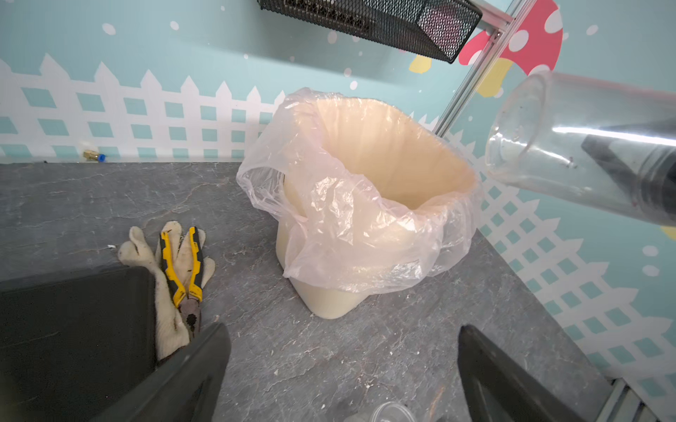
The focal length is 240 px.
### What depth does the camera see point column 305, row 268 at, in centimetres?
22.3 cm.

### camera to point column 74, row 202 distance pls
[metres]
0.382 m.

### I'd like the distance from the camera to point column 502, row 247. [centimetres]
71.7 cm.

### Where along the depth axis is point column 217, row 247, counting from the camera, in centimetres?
41.2 cm.

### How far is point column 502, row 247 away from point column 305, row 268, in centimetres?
72.1 cm.

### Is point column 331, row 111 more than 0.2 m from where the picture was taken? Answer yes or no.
Yes.

